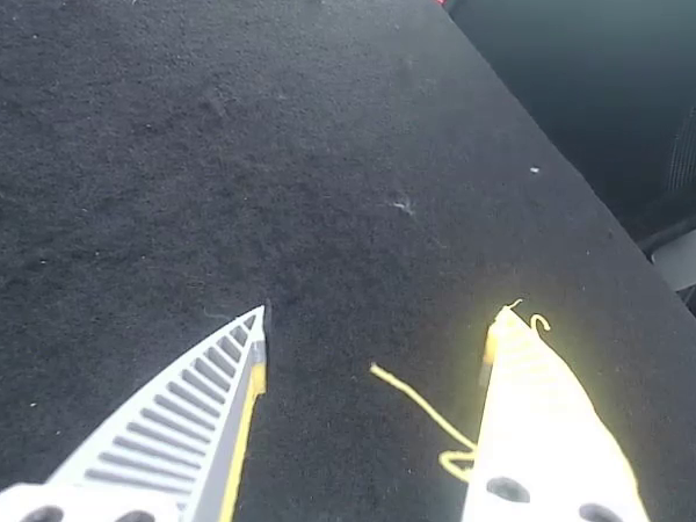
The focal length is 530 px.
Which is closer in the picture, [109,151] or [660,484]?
[109,151]

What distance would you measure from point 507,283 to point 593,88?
385mm

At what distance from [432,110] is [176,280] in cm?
22.7

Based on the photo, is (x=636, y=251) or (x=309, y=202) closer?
(x=309, y=202)

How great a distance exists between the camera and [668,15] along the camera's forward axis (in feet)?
1.67

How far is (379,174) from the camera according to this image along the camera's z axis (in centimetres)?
30.1

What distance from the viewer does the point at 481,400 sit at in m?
0.26

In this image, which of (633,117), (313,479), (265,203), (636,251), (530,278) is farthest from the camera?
(633,117)

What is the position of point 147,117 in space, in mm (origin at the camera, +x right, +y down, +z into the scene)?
(-92, -66, 239)

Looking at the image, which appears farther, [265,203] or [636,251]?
[636,251]

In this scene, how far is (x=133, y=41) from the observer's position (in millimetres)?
258

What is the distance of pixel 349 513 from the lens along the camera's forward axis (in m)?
0.20

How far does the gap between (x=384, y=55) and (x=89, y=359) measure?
282mm

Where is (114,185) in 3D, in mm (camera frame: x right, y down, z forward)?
(-96, -31, 214)

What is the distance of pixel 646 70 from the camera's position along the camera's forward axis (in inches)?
21.33

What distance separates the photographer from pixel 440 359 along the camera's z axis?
0.844 ft

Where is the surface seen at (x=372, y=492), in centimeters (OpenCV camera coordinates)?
(1.0, 9.0, 20.7)

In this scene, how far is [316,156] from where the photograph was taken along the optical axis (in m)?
0.28

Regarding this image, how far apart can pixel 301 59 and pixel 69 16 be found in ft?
0.42

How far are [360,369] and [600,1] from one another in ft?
1.69

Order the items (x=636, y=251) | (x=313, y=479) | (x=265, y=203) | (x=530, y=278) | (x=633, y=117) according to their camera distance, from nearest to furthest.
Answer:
(x=313, y=479) < (x=265, y=203) < (x=530, y=278) < (x=636, y=251) < (x=633, y=117)

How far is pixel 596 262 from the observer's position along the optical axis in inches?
14.56

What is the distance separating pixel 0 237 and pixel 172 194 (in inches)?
2.61
